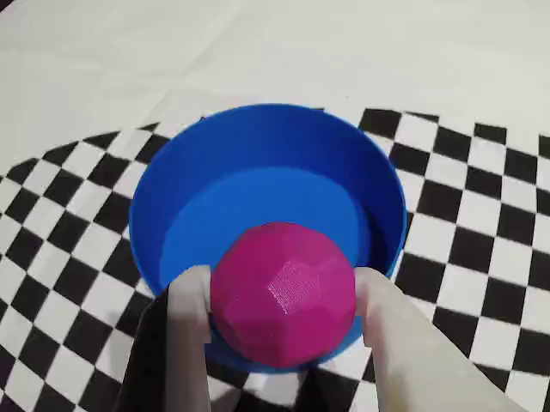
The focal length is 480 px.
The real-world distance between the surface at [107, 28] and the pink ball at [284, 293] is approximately 29.3 centimetres.
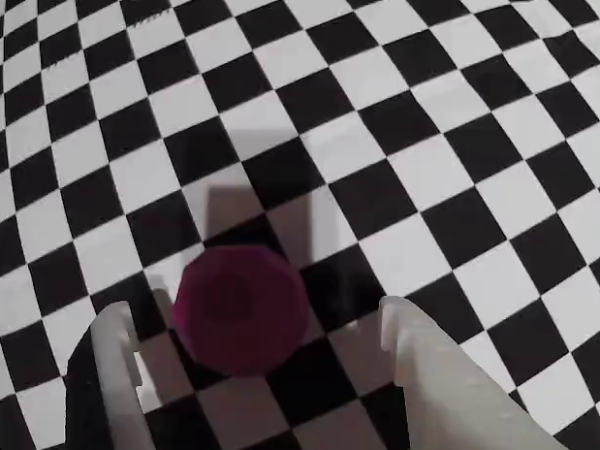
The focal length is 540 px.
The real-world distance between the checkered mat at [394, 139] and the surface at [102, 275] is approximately 10.1 centimetres.
